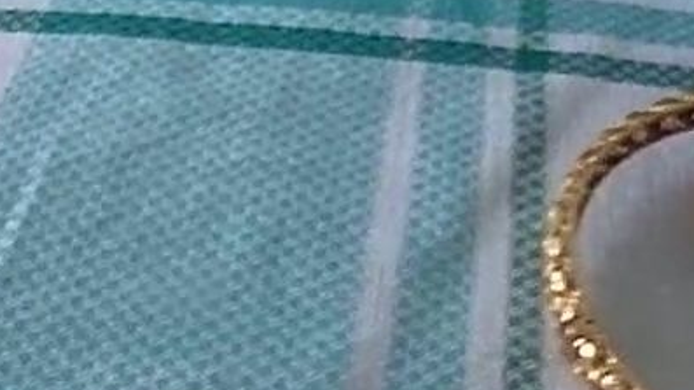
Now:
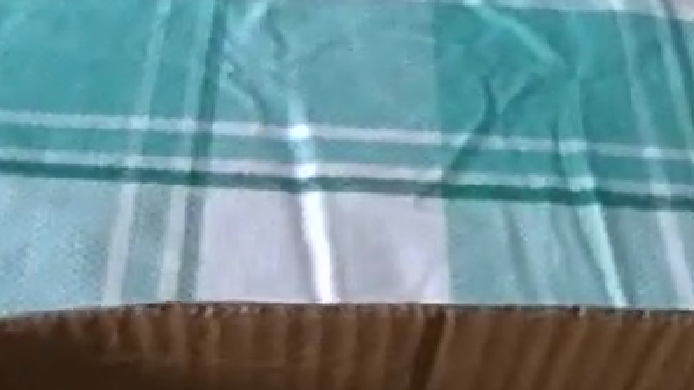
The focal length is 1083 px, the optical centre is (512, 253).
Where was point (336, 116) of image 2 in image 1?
out of view
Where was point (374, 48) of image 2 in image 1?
out of view
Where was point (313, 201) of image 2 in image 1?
out of view
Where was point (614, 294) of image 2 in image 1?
out of view
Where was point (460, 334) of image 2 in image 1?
out of view
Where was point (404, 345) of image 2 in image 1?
out of view
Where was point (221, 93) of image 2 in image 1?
out of view
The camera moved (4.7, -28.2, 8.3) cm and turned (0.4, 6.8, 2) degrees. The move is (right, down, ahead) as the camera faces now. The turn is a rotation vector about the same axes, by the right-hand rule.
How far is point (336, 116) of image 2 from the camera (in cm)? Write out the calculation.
Same point in image 1: out of view, so can't triangulate
Depth by eye ≈ 35.7 cm
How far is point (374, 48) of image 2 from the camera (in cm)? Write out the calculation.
Same point in image 1: out of view, so can't triangulate
Depth by eye ≈ 38.2 cm
